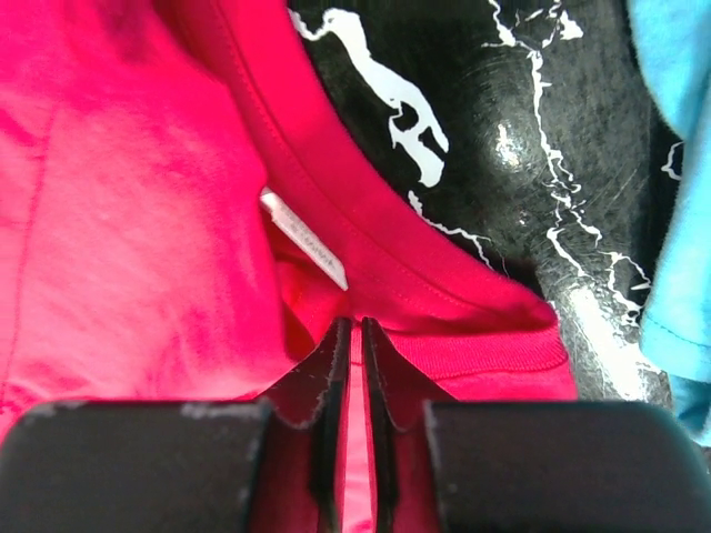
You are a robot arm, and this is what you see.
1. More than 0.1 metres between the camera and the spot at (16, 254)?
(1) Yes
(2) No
(1) Yes
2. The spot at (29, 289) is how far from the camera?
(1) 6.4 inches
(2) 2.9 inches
(1) 6.4 inches
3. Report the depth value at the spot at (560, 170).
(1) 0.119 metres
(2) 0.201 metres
(1) 0.119 metres
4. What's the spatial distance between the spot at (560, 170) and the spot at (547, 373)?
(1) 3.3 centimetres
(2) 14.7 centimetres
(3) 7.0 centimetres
(3) 7.0 centimetres
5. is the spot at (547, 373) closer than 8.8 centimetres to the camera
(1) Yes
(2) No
(2) No
